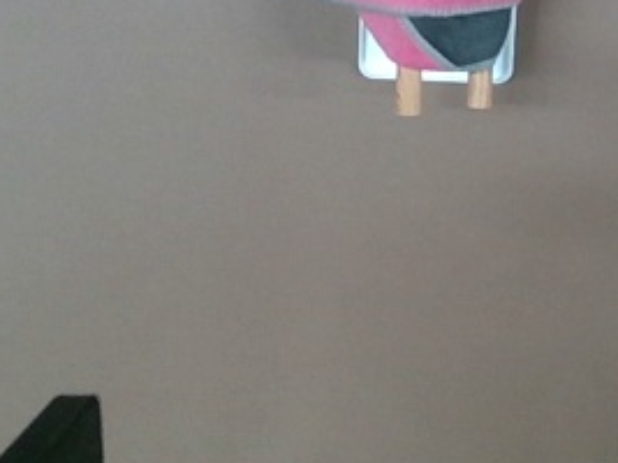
The point at (190, 45) lies at roughly 630 millimetres from the camera.
The z-distance from the camera to the point at (334, 350) is 692 millimetres.
A string stretched from the point at (61, 424) to the point at (528, 445) would measure 603 millimetres.
The actual distance between the point at (153, 253) and the point at (28, 197) is close to 99 millimetres.
The point at (61, 424) is at a depth of 145 millimetres.
